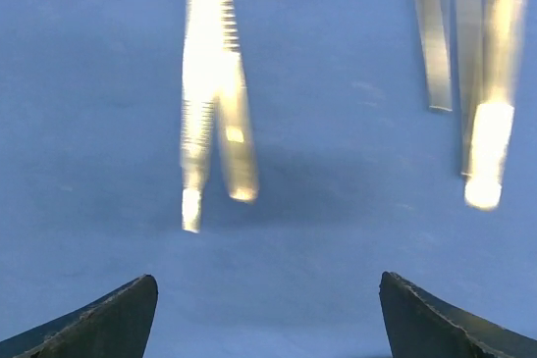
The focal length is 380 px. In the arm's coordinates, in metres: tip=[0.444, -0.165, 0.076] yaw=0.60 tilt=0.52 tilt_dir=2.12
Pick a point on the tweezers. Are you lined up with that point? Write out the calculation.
Tweezers: pixel (215, 86)
Going straight down, the gripper lands at: (269, 228)
Offset right in the picture ≈ -0.025 m
Offset up in the picture ≈ 0.072 m
Picture right, in the arm's axes = (cos(yaw), sin(yaw)) = (cos(0.60), sin(0.60)) = (0.825, 0.565)
Picture up, in the arm's axes = (-sin(yaw), cos(yaw)) = (-0.565, 0.825)
Move = offset right × picture right + offset up × picture up = -0.025 × (0.825, 0.565) + 0.072 × (-0.565, 0.825) = (-0.061, 0.045) m
Goal = tip + move = (0.444, -0.165) + (-0.061, 0.045) = (0.383, -0.120) m
Length of the move = √((-0.061)² + 0.045²) = 0.076 m
Lined up (within 0.02 m)? 0.076 ≥ 0.02, so no
